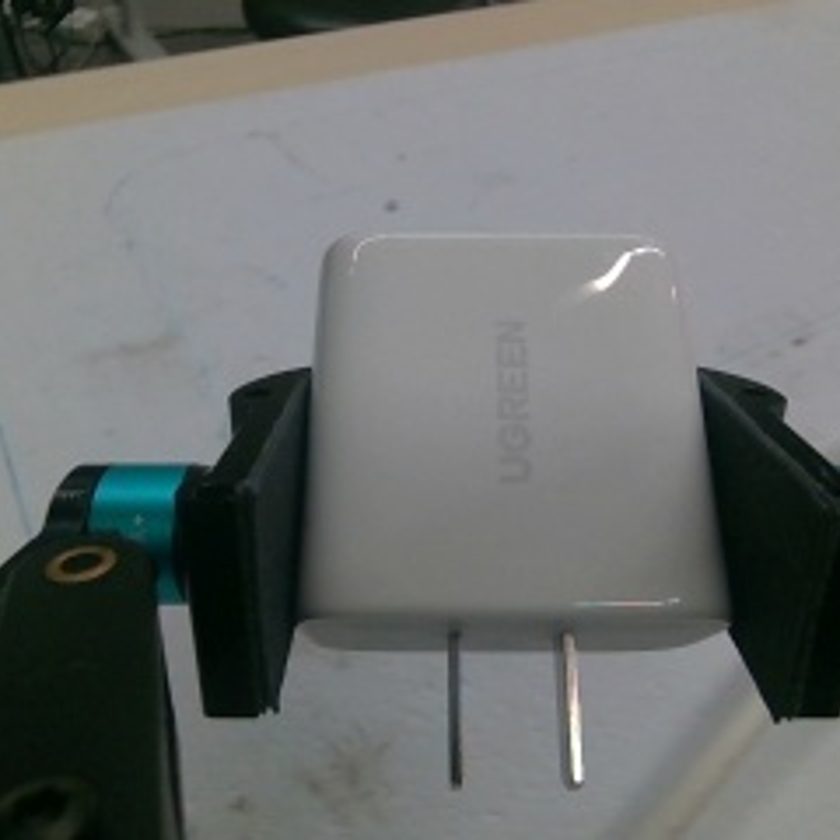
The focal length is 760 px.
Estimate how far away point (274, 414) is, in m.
0.09
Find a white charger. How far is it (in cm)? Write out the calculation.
Pixel: (516, 530)
Edge pixels: (306, 511), (712, 511)
Span in the image = 712 - 306 = 406 px
True span ≈ 4.9 cm
Depth = focal length * true span / span in the image = 760 * 4.9 / 406 = 9.2 cm
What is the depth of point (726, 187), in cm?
31.2
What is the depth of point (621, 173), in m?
0.31
